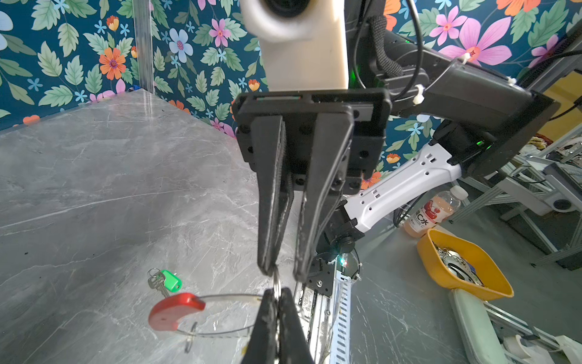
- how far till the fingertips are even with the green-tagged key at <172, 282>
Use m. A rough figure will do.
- Around 0.19 m forward.
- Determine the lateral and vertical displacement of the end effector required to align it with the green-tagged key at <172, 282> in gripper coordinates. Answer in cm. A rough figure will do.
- It's 19 cm to the left and 22 cm down in the gripper's frame.
